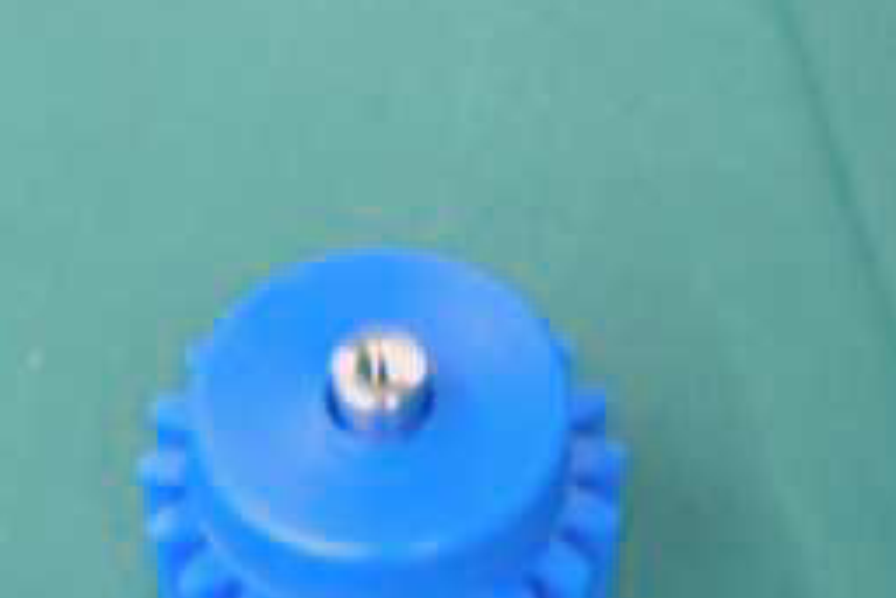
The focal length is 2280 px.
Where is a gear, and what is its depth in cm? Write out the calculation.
Pixel: (376, 477)
Edges: (148, 510), (617, 510)
Apparent size = 617 - 148 = 469 px
True size ≈ 6.2 cm
Depth = focal length · true size / apparent size = 2280 · 6.2 / 469 = 30.1 cm
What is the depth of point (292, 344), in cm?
29.6
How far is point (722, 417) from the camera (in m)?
0.34
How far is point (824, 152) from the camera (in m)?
0.37
